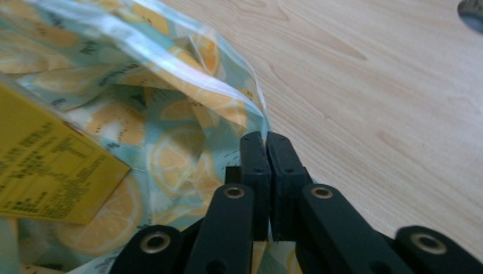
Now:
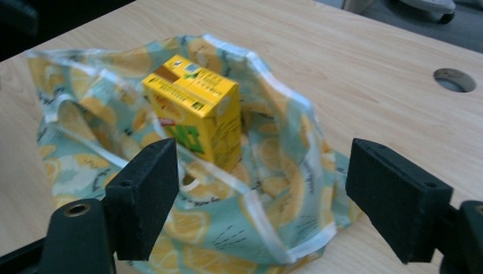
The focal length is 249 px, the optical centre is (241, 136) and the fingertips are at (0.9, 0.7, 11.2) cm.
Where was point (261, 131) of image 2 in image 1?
[163, 118]
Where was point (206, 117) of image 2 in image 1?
out of view
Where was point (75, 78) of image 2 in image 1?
out of view
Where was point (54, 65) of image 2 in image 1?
out of view
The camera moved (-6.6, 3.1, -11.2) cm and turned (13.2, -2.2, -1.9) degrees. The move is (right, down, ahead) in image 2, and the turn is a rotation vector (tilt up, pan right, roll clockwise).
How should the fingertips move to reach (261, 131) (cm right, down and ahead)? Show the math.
In image 1: (163, 118)
Lens distortion: small
Corrected for the turn = (163, 118) rotated by (-13.2, 2.2, 1.9) degrees = (172, 173)
Disparity in x = 172 - 261 = -89 px
Pixels from centre = 172 - 241 = -69 px
Depth = (focal length * move right - pixels from centre * move ahead) / disparity = (249 * (-6.6) - (-69) * (-11.2)) / (-89) = (-1643.4 - 772.8) / (-89) = -2416.2 / (-89) = 27.1 cm
Right of the camera = (x - centre x) * depth / focal length = (261 - 241) * 27.1 / 249 = 2.2 cm
Down from the camera = (y - centre y) * depth / focal length = (131 - 136) * 27.1 / 249 = -0.5 cm
From the fingertips = (right, down, depth) - fingertips = (2.2, -0.5, 27.1) - (0.9, 0.7, 11.2) = (1.3, -1.2, 15.9) cm
If I closed now, would that point be between the fingertips? no
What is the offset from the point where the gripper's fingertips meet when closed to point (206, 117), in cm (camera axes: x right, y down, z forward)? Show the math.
In image 1: out of view, so can't triangulate
Depth by eye: about 16.8 cm
Right of the camera = (x - centre x) * depth / focal length = (206 - 241) * 16.8 / 249 = -2.4 cm
Down from the camera = (y - centre y) * depth / focal length = (117 - 136) * 16.8 / 249 = -1.3 cm
From the fingertips = (right, down, depth) - fingertips = (-2.4, -1.3, 16.8) - (0.9, 0.7, 11.2) = (-3.3, -2.0, 5.6) cm
If I closed now, would that point be between the fingertips? no
